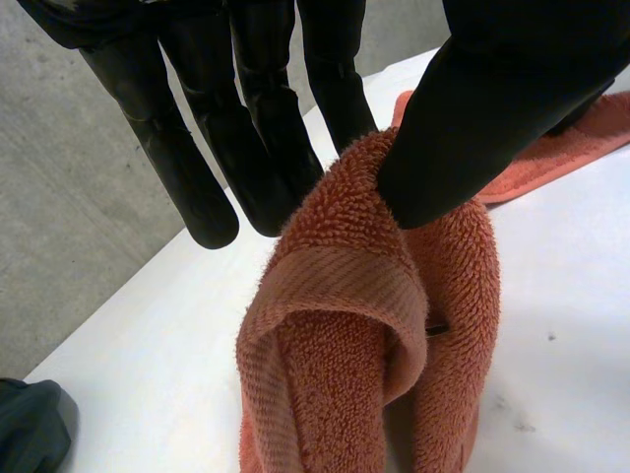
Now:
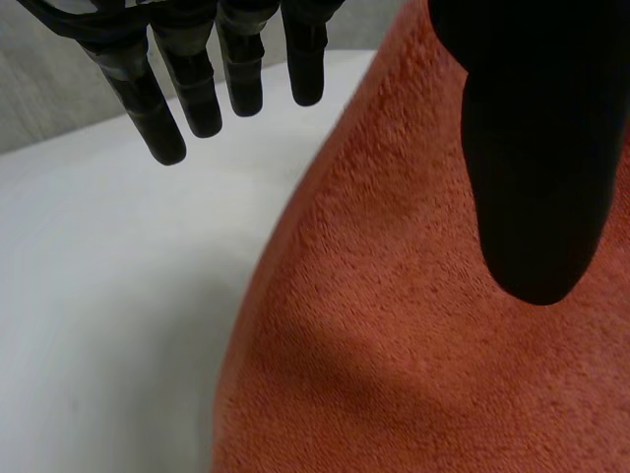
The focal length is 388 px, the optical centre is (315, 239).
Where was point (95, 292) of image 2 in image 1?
[214, 394]
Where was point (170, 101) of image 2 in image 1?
[224, 192]
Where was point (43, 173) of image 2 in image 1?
[154, 296]
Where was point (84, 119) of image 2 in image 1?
[167, 234]
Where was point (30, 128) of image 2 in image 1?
[134, 257]
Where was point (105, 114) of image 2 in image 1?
[181, 224]
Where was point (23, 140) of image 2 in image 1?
[132, 268]
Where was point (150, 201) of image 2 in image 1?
[231, 304]
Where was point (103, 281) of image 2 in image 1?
[217, 384]
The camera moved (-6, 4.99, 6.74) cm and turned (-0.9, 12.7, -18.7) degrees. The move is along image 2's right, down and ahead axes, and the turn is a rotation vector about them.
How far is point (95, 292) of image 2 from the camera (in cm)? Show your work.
In image 1: (214, 394)
Lens distortion: small
With the camera's turn undone = (214, 394) rotated by (0.9, -12.7, 18.7) degrees = (67, 343)
Disparity in y = 343 − 292 = 51 px
Pixels from centre = 343 − 239 = 104 px
Depth = (focal length × move down − pixels from centre × move ahead) / disparity = (388 × 4.99 − 104 × 6.74) / 51 = (1936.12 − 700.96) / 51 = 1235.16 / 51 = 24.2 cm
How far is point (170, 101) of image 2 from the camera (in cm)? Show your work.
In image 1: (224, 192)
Lens distortion: small
With the camera's turn undone = (224, 192) rotated by (0.9, -12.7, 18.7) degrees = (151, 139)
Disparity in y = 139 − 101 = 38 px
Pixels from centre = 139 − 239 = -100 px
Depth = (focal length × move down − pixels from centre × move ahead) / disparity = (388 × 4.99 − (-100) × 6.74) / 38 = (1936.12 − (-674)) / 38 = 2610.12 / 38 = 68.7 cm
